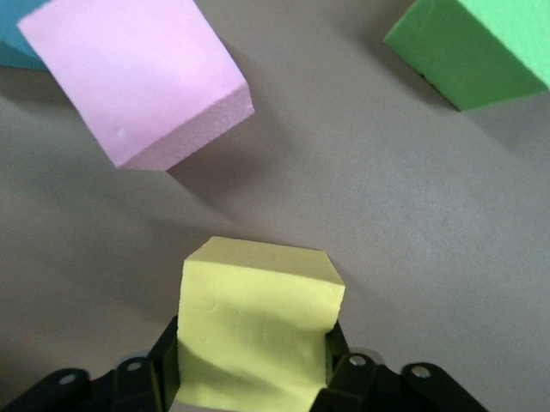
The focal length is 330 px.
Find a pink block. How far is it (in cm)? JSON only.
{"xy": [148, 73], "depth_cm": 12.2}
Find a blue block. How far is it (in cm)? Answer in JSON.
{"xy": [15, 51], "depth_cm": 15.1}
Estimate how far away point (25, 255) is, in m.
0.187
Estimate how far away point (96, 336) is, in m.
0.191
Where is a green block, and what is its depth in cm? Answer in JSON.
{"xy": [482, 51], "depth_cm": 13.3}
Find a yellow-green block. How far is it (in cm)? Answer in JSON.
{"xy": [260, 304], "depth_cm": 12.8}
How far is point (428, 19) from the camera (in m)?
0.140
